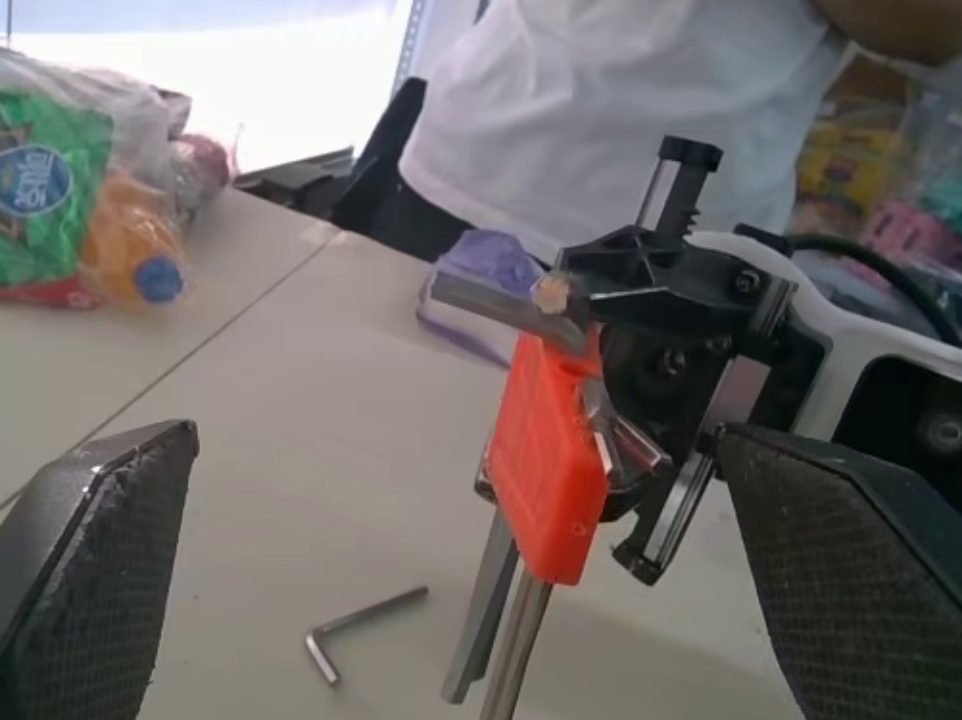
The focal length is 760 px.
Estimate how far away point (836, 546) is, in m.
0.076
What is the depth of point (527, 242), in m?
0.754
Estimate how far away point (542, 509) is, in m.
0.105
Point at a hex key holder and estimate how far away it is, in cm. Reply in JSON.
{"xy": [317, 634], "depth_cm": 30.4}
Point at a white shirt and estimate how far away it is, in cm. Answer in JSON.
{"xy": [611, 47], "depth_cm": 68.7}
